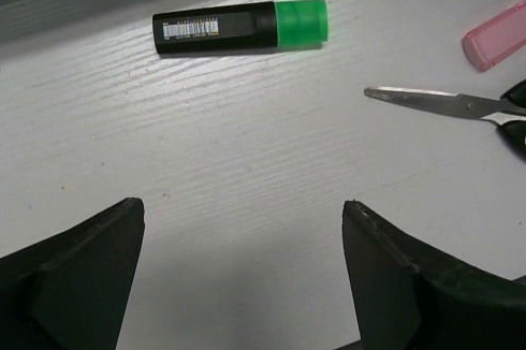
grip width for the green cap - 3 cm
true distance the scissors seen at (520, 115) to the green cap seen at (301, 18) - 16 cm
